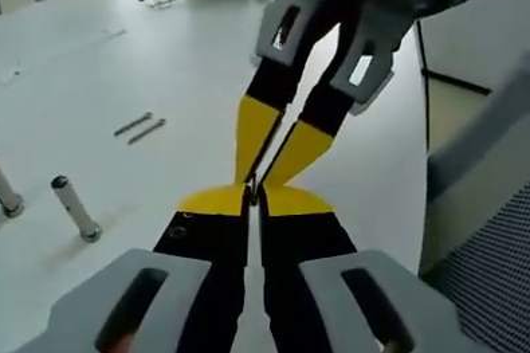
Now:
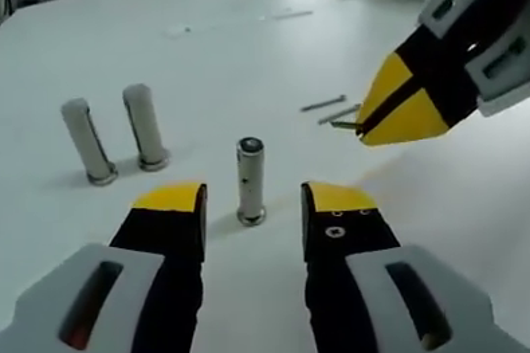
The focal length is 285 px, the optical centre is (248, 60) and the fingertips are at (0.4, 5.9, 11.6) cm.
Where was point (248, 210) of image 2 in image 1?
[86, 229]
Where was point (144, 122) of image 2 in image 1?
out of view
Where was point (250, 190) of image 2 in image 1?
[74, 215]
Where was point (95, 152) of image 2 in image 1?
out of view
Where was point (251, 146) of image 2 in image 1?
[61, 183]
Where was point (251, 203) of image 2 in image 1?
[84, 224]
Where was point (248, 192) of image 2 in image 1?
[75, 217]
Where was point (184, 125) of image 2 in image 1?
[26, 169]
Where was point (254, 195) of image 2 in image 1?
[81, 218]
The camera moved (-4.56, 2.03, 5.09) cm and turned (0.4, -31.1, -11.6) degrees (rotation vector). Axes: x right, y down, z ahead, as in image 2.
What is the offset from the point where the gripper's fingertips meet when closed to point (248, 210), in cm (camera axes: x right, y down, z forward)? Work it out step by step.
Same point in image 1: (86, 229)
Lens distortion: too large to triangulate
Estimated depth ≈ 15.1 cm
Right of the camera ≈ 0.0 cm
Down from the camera ≈ 8.8 cm
Offset = (right, down, depth) − fingertips = (0.0, 8.8, 15.1) − (0.4, 5.9, 11.6) = (-0.4, 2.9, 3.5) cm
Is that point where the fingertips would close? no
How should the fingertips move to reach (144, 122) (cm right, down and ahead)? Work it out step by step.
Same point in image 1: out of view, so can't triangulate
Estimated depth ≈ 17.9 cm
Right of the camera ≈ -7.0 cm
Down from the camera ≈ 4.2 cm
Offset = (right, down, depth) − fingertips = (-7.0, 4.2, 17.9) − (0.4, 5.9, 11.6) = (-7.4, -1.7, 6.3) cm
Is that point where the fingertips would close? no
